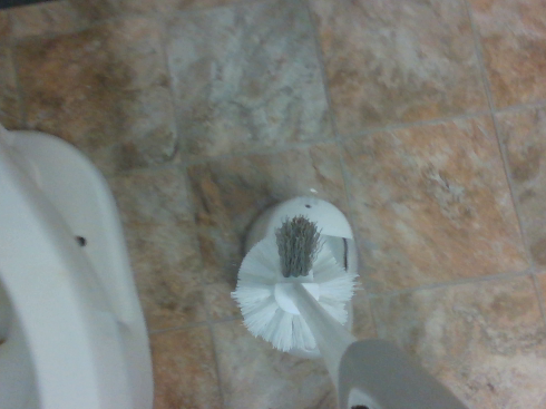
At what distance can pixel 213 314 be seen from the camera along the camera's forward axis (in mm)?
839

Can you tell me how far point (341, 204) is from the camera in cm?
85.8

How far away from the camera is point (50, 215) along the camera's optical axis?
49.0 cm

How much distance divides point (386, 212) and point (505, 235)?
14.6 centimetres

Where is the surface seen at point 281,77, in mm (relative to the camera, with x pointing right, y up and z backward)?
(11, 167, -880)

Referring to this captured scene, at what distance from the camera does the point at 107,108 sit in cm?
87.4

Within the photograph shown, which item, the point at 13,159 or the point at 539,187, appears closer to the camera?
the point at 13,159

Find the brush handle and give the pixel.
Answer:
(409, 395)

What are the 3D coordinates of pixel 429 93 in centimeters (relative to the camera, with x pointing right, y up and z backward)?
(20.1, 14.4, -87.6)

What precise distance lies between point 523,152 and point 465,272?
17.0 cm

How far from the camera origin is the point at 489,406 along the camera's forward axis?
32.41 inches

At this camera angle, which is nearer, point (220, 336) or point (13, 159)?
point (13, 159)

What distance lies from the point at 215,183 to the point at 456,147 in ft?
1.01

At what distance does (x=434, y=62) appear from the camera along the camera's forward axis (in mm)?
881

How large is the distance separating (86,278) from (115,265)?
341 mm

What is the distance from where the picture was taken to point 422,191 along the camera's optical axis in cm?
85.8

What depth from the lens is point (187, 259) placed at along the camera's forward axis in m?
0.85
